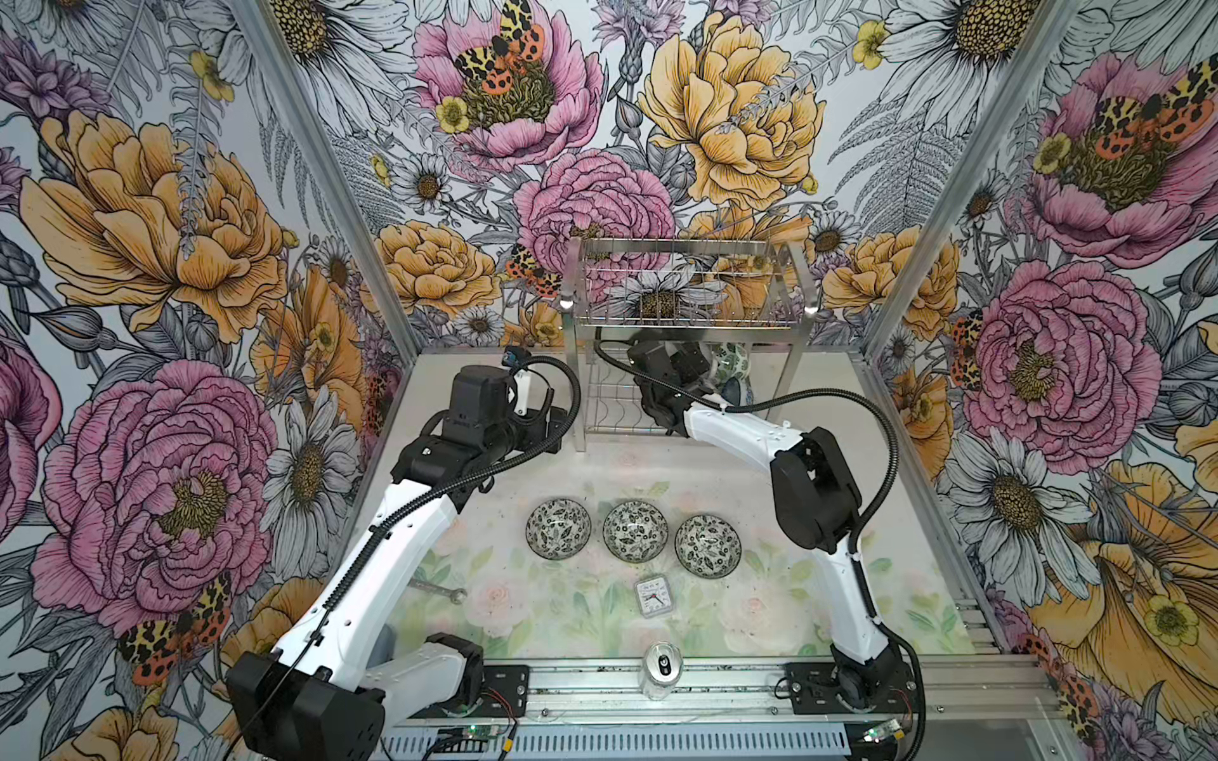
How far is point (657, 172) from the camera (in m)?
0.925
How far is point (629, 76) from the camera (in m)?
0.806
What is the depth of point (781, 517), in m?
0.615
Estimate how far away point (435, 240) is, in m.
1.019
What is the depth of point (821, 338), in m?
1.274
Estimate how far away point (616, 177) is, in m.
0.933
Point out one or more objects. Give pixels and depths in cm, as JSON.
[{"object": "green leaf pattern bowl", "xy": [728, 358], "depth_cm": 114.1}]
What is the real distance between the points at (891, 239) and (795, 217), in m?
0.235
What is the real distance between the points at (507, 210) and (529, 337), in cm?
34.9
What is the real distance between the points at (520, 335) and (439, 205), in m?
0.365
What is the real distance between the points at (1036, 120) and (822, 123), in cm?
32.8
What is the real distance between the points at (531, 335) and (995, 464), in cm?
101.8
